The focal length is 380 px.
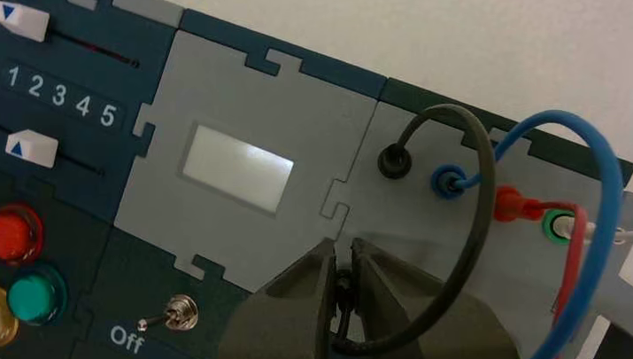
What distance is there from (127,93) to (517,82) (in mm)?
178

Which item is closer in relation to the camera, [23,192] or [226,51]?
[226,51]

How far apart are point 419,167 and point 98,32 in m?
0.162

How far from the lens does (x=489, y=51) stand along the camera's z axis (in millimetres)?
168

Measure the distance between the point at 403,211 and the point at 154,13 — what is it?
0.143 meters

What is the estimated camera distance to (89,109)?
18.3 cm

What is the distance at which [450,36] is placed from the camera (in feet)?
0.567

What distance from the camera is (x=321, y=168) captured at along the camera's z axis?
16.0cm

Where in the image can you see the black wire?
(484, 202)

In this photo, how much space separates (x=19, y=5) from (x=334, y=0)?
0.148 metres

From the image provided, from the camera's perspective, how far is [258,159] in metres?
0.166

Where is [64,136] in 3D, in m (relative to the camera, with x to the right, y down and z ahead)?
(-0.124, -0.021, 0.186)

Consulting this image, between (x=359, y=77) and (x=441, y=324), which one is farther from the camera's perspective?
(x=359, y=77)

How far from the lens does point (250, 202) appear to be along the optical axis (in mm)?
167

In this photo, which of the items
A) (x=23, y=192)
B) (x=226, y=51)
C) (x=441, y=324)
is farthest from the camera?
(x=23, y=192)

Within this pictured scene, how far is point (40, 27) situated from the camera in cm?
18.1

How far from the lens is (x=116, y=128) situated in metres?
0.180

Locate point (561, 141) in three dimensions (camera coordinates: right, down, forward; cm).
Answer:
(9.3, -1.4, 14.1)
